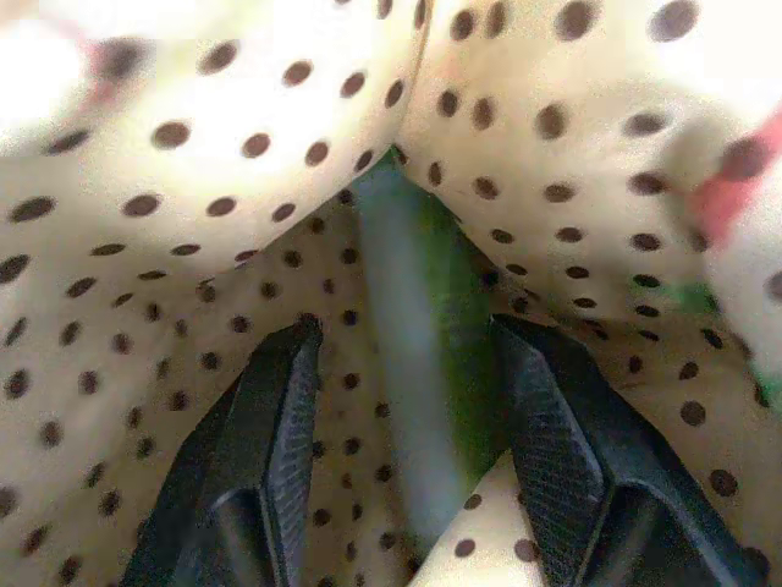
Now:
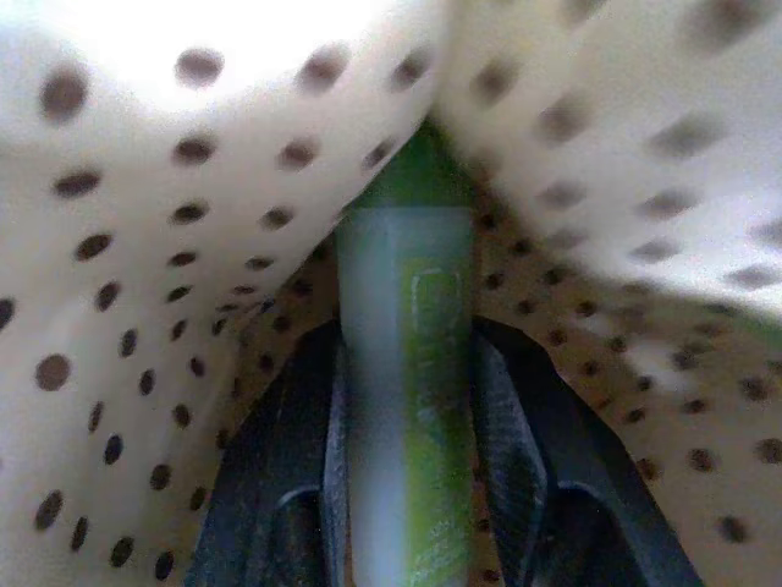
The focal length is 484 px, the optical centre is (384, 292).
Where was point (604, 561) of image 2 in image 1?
on the gripper
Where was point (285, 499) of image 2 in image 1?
on the gripper
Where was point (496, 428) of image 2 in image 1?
on the gripper
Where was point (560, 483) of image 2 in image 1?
on the gripper
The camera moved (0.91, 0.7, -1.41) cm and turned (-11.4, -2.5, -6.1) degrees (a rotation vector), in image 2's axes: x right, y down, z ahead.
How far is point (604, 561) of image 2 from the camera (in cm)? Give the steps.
In image 1: it moves with the camera, so can't triangulate
Depth ≈ 5.7 cm
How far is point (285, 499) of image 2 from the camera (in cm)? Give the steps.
In image 1: it moves with the camera, so can't triangulate
Depth ≈ 5.9 cm
